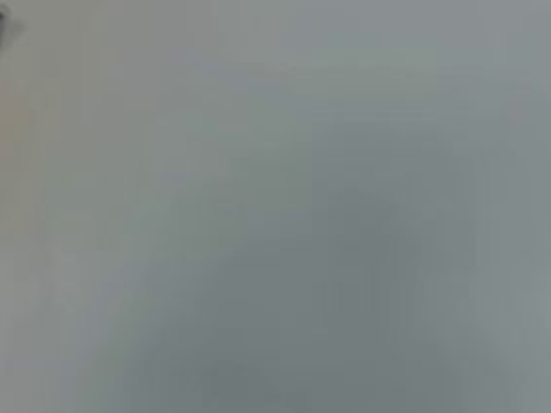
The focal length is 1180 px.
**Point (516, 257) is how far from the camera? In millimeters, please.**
It's about 472 mm away.

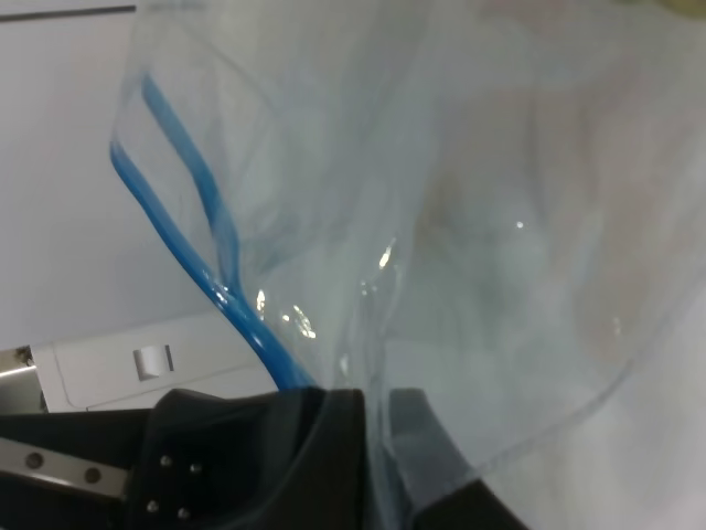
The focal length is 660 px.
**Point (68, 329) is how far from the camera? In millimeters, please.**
It's about 972 mm away.

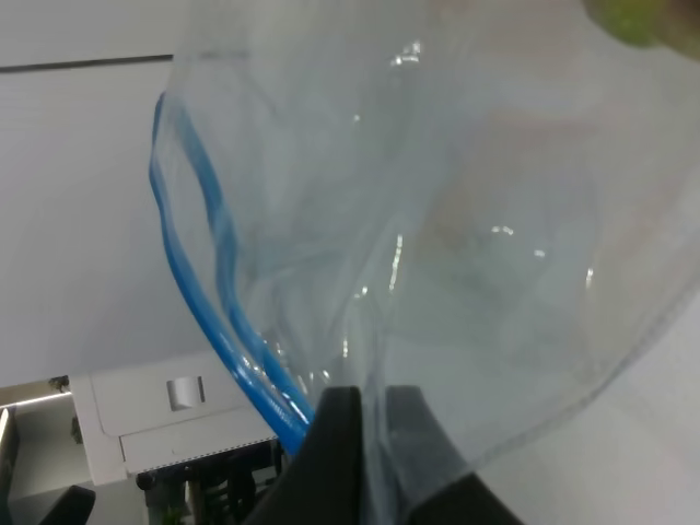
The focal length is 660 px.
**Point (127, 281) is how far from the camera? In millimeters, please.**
It's about 919 mm away.

